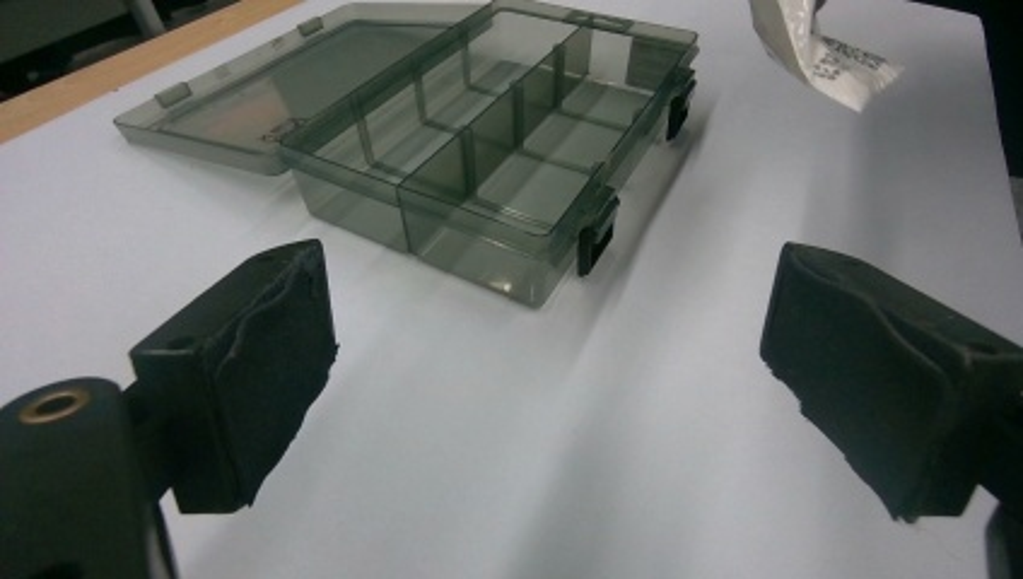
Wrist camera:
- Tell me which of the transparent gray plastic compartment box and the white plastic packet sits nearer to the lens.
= white plastic packet
